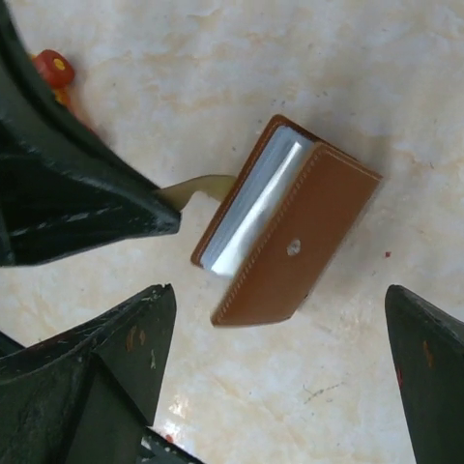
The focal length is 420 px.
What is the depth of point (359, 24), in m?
0.25
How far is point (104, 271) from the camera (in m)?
0.34
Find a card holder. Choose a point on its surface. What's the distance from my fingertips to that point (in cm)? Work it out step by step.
Where the fingertips would meet: at (276, 292), depth: about 14.9 cm
Card holder: at (333, 184), depth: about 21.1 cm
Forward = object depth - fingertip depth = 21.1 - 14.9 = 6.2 cm
Right of the fingertips: about 2.7 cm
Down from the fingertips: about -4.6 cm
Total distance = sqrt(forward^2 + right^2 + down^2) = sqrt(6.2^2 + 2.7^2 + (-4.6)^2) = 8.2 cm
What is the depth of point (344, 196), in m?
0.22
